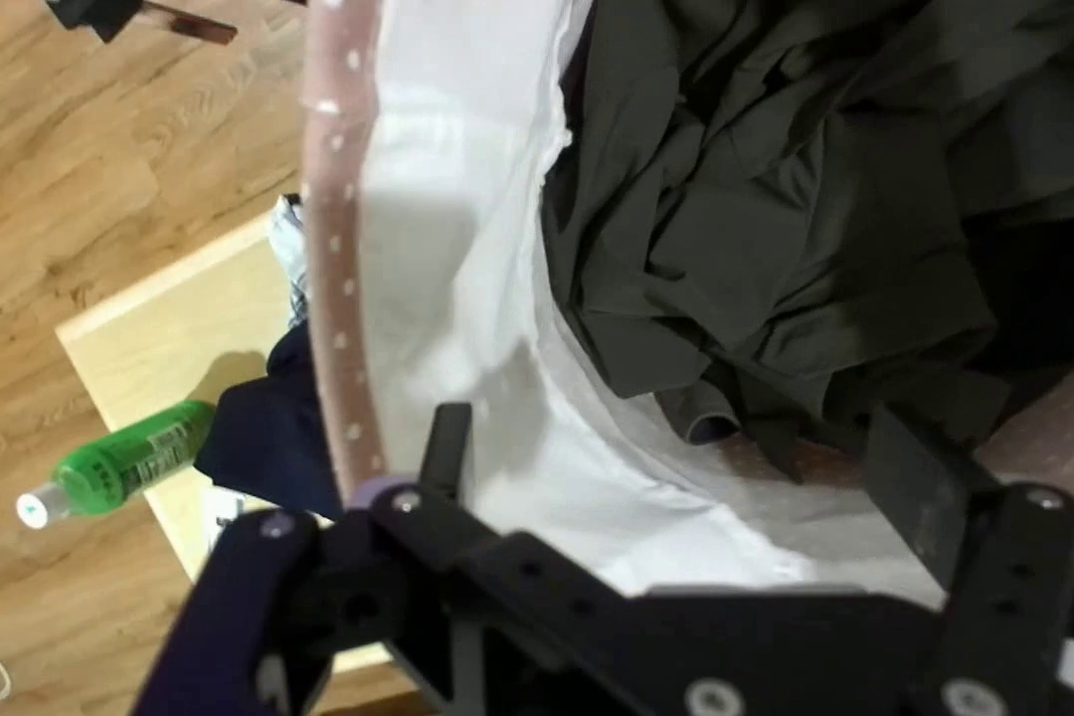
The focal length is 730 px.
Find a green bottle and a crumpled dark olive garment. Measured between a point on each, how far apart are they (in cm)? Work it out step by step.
Green bottle: pixel (130, 458), depth ≈ 67.7 cm
Crumpled dark olive garment: pixel (772, 228), depth ≈ 41.6 cm
Offset in the image plane ≈ 53.8 cm
Depth offset = 67.7 - 41.6 = 26.1 cm
Total distance = sqrt(offset in the image plane^2 + depth offset^2) = sqrt(53.8^2 + 26.1^2) = 59.8 cm
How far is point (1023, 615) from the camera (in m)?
0.083
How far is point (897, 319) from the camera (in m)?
0.406
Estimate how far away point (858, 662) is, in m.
0.084
